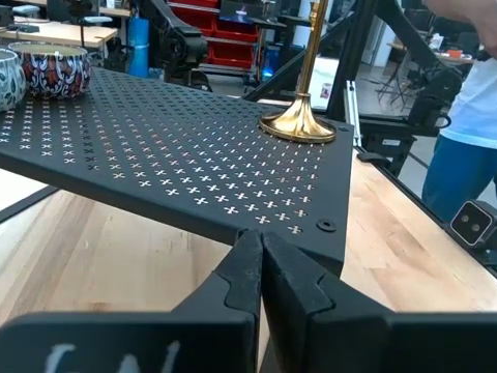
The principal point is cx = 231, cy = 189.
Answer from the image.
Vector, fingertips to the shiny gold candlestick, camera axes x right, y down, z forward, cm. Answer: (3.8, -6.8, 14.7)
